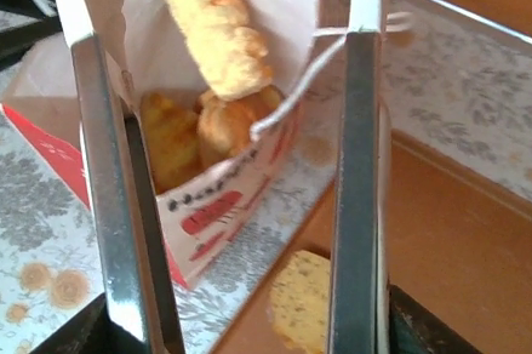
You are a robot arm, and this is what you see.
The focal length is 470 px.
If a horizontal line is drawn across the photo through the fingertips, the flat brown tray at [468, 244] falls above it.
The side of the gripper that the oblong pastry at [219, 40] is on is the left.
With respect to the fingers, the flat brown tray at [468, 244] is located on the right.
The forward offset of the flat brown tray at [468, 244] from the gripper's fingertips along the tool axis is 311 mm.
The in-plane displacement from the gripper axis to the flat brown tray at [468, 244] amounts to 228 mm to the right and 225 mm down.
